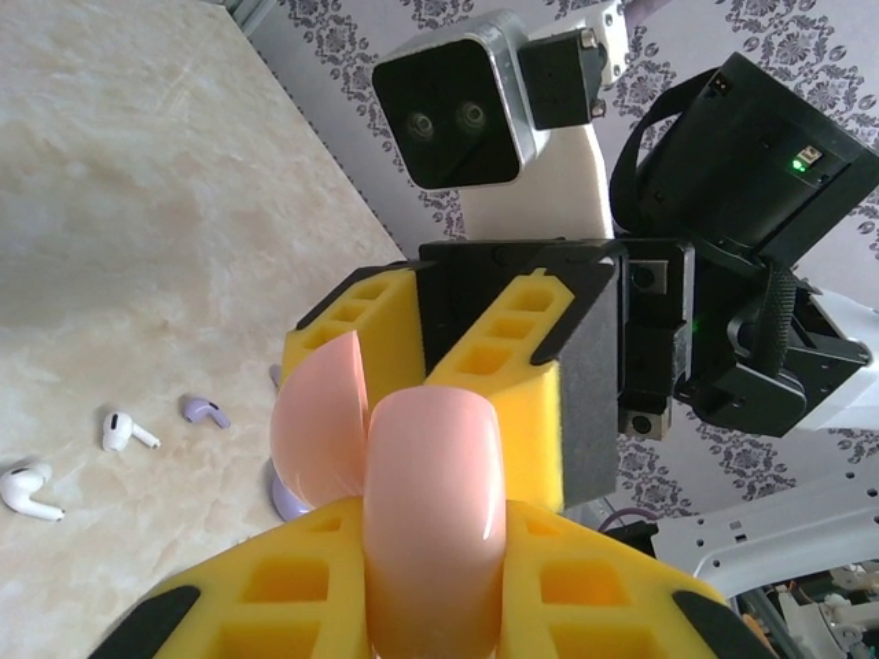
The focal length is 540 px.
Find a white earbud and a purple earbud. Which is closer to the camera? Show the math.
White earbud: at (120, 426), depth ≈ 29.8 cm
Purple earbud: at (197, 408), depth ≈ 34.5 cm
Depths: 29.8 < 34.5
Answer: white earbud
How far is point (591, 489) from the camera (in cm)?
12.6
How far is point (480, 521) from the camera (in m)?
0.068
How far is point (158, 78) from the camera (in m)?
0.501
